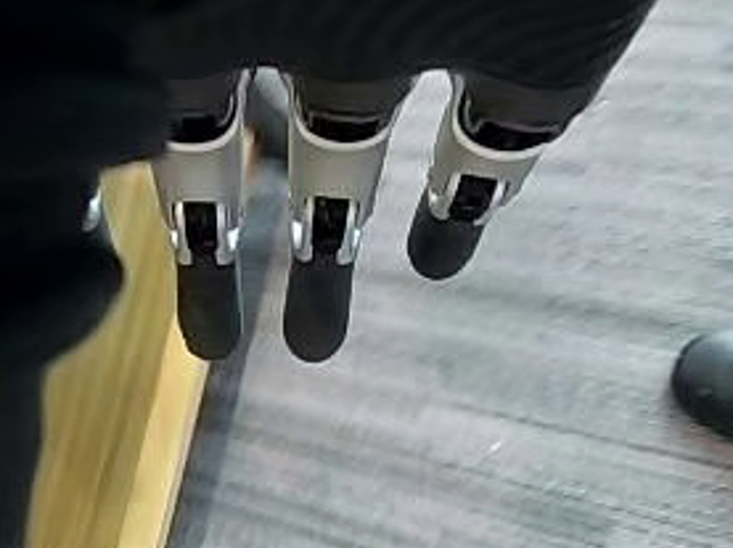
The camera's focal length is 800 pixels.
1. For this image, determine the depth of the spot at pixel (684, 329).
~556 mm
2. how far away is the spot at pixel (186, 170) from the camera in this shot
~119 mm
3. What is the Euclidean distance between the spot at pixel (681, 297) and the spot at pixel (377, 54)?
~526 mm
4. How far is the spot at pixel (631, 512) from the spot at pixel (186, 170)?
~500 mm
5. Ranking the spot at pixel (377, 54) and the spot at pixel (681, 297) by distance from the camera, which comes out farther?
the spot at pixel (681, 297)
